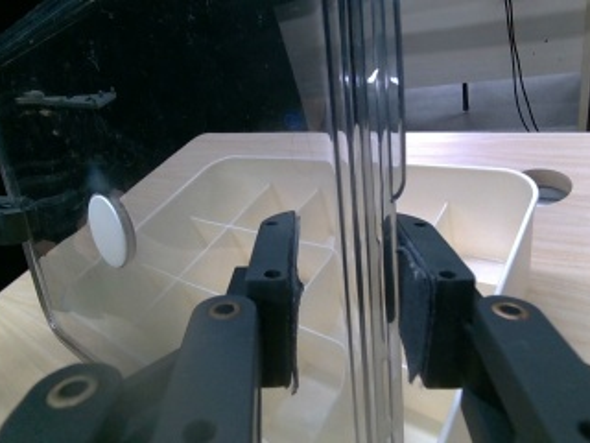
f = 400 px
Prompt: Which is further into the scene, the spot at pixel 489,244 or the spot at pixel 393,303?
Response: The spot at pixel 489,244

Prompt: How far away does the box at 480,198 sit from the point where this was shot, in mm? If something is missing from the image, reply missing.
Response: About 260 mm

Prompt: What's the camera's distance to the lid at 194,119, in mm? If something is missing from the image, reply missing.
Response: About 168 mm

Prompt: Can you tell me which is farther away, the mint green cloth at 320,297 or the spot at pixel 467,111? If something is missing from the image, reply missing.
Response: missing

